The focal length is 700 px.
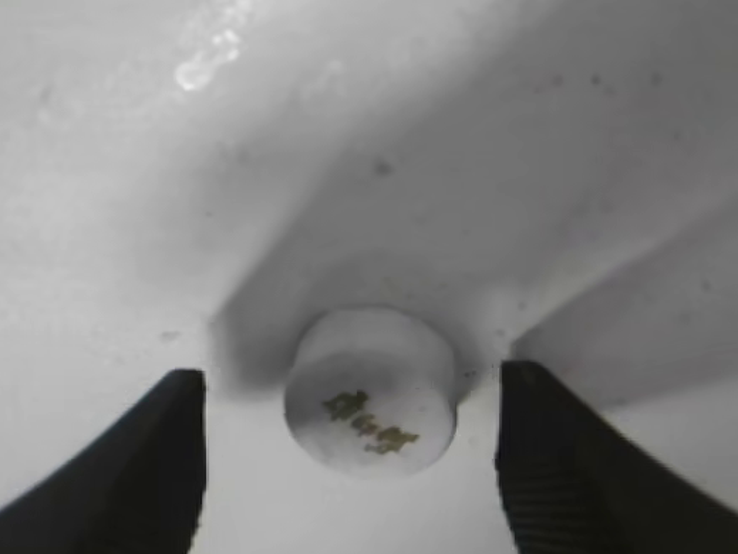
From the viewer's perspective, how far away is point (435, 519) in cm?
13.7

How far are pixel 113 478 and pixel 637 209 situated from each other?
0.075 meters

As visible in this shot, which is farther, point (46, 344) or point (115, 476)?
point (46, 344)

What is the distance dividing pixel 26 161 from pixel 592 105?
0.083 meters

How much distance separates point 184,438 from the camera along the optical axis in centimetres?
10.5

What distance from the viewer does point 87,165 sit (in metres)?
0.106

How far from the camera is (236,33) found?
0.091 metres

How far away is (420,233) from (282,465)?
6.0 centimetres

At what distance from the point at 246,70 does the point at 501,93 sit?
3.4 cm

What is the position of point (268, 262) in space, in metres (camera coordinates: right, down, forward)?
(-0.016, -0.002, 0.110)

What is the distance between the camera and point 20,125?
105 millimetres

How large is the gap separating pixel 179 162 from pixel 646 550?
0.256 feet

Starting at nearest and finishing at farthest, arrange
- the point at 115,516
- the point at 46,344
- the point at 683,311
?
the point at 115,516, the point at 683,311, the point at 46,344

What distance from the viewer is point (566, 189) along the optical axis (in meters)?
0.095

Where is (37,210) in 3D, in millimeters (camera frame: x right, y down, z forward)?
(-53, -11, 113)

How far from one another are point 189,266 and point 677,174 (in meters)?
0.073

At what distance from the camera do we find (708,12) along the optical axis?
80 millimetres

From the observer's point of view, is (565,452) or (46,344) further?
(46,344)

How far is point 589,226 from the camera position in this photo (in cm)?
9.8

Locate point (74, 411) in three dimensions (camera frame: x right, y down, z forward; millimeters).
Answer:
(-58, 26, 138)

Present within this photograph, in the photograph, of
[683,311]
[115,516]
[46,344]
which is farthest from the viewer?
[46,344]

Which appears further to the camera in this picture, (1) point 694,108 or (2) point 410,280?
(2) point 410,280

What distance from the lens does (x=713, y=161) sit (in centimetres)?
9.0
